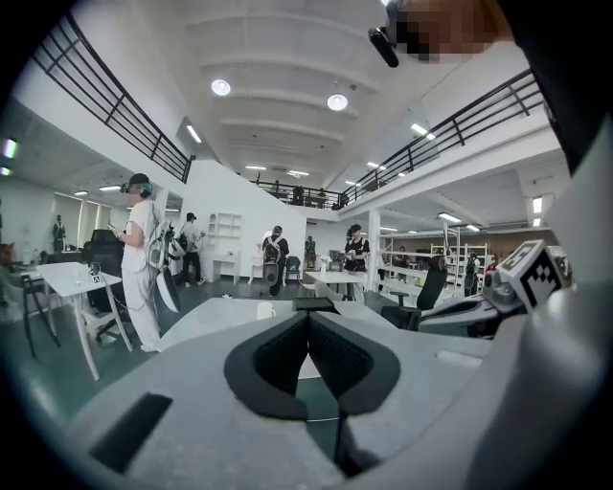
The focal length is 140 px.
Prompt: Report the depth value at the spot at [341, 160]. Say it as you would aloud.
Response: Twenty-one feet

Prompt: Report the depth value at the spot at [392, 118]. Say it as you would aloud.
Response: Eleven feet

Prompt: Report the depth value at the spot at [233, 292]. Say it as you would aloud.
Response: Ten feet

